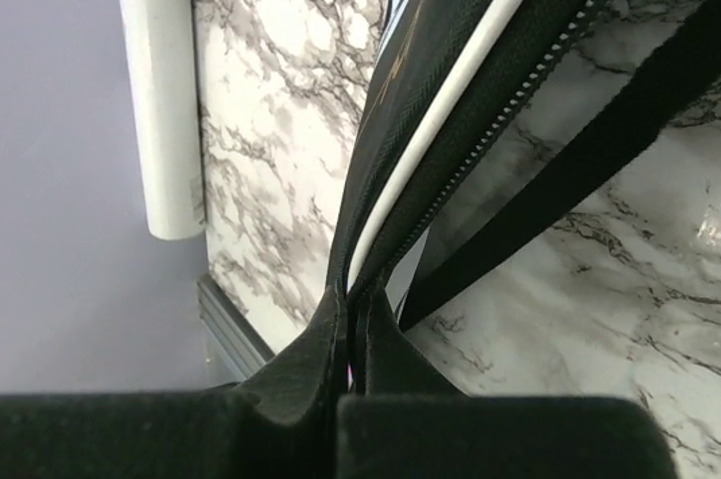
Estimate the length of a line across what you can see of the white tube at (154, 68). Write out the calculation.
Physical span ≈ 6.2 cm
Opposite edges: (129, 70), (194, 66)
Apparent span = sqrt((194 - 129)^2 + (70 - 66)^2) = 65 px
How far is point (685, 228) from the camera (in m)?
0.203
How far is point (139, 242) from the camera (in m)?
0.651
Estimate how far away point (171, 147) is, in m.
0.573
